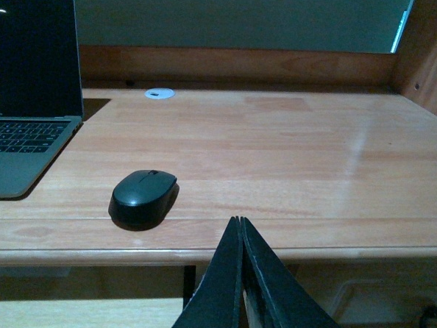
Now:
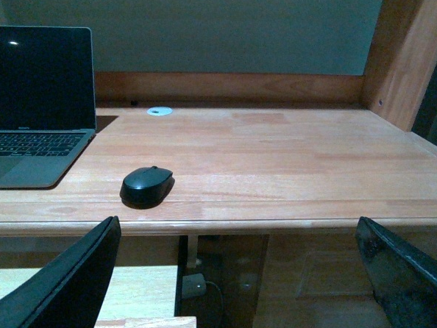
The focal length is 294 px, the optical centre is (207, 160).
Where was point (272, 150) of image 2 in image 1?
[296, 146]
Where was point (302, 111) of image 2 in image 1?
[324, 96]
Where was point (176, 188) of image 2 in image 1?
[182, 199]
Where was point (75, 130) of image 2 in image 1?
[58, 117]
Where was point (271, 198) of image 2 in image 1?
[303, 215]
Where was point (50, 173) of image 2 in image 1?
[21, 177]
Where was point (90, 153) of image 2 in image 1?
[74, 148]
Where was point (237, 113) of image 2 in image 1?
[250, 97]
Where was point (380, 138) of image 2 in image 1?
[422, 132]
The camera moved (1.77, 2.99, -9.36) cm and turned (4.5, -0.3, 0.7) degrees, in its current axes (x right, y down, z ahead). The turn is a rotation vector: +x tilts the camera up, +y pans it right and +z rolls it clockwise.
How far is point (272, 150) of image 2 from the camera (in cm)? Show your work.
In image 1: (296, 146)
Lens distortion: small
Without the rotation = (296, 146) rotated by (-4.5, 0.3, -0.7) degrees = (298, 168)
Parallax in x = 298 - 272 = 26 px
Pixels from centre = 298 - 207 = 91 px
Depth = (focal length × move right - pixels from centre × move ahead) / parallax = (294 × 1.77 - 91 × (-9.36)) / 26 = (520.38 - (-851.76)) / 26 = 1372.14 / 26 = 52.8 cm
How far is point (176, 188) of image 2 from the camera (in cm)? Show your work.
In image 1: (182, 199)
Lens distortion: small
Without the rotation = (182, 199) rotated by (-4.5, 0.3, -0.7) degrees = (184, 223)
Parallax in y = 223 - 188 = 35 px
Pixels from centre = 223 - 160 = 63 px
Depth = (focal length × move down - pixels from centre × move ahead) / parallax = (294 × 2.99 - 63 × (-9.36)) / 35 = (879.06 - (-589.68)) / 35 = 1468.74 / 35 = 42.0 cm
